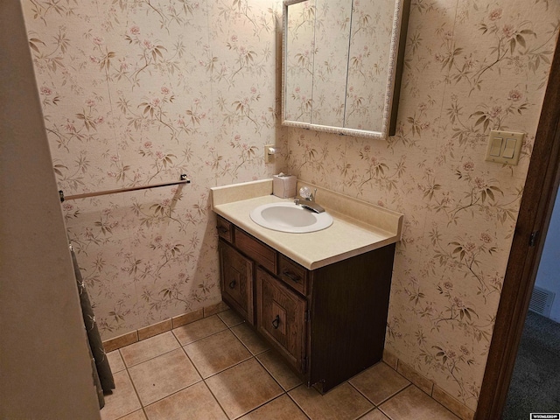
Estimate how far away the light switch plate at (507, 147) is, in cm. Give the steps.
Endpoints: (487, 144), (521, 149)
Real span ≈ 12.0 cm
Span in pixels = sqrt((521 - 487)^2 + (149 - 144)^2) = 34 px
Focal length ≈ 360 px
Distance from the camera = focal length * real span / span in pixels = 360 * 12.0 / 34 = 127.1 cm
